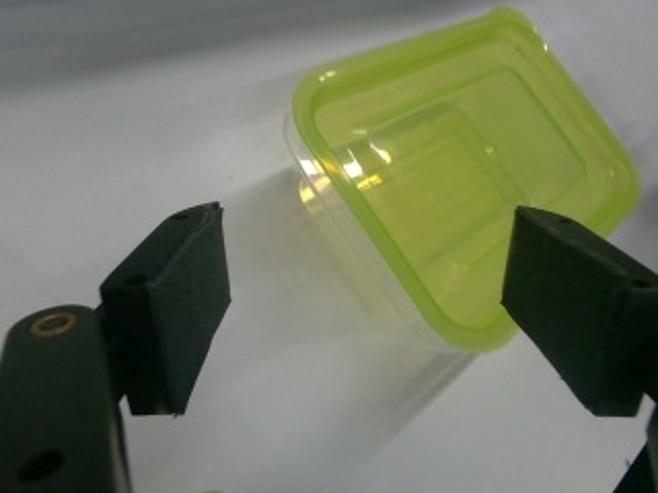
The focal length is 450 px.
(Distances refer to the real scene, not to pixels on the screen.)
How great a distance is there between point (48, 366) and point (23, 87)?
14.4 centimetres

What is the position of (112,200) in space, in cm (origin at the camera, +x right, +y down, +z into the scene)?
(-7.7, -1.6, 16.0)

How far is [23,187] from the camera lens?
0.150 meters

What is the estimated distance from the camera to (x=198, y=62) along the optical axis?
0.194 metres

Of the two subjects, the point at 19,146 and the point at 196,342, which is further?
the point at 19,146

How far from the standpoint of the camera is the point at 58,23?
0.176 metres

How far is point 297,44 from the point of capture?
0.723 feet

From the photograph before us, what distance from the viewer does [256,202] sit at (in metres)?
0.181

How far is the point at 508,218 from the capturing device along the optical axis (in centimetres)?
22.9

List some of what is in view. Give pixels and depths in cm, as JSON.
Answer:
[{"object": "container", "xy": [465, 183], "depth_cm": 22.5}]

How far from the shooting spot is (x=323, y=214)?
19.1 cm

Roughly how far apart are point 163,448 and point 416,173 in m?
0.155

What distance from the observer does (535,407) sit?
0.651 ft

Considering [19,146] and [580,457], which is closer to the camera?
[19,146]

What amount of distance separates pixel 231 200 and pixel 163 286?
10.8cm

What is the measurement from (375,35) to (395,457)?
210 mm

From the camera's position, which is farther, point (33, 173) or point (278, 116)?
point (278, 116)

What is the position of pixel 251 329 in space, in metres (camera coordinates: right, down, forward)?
(-0.028, 0.030, 0.163)
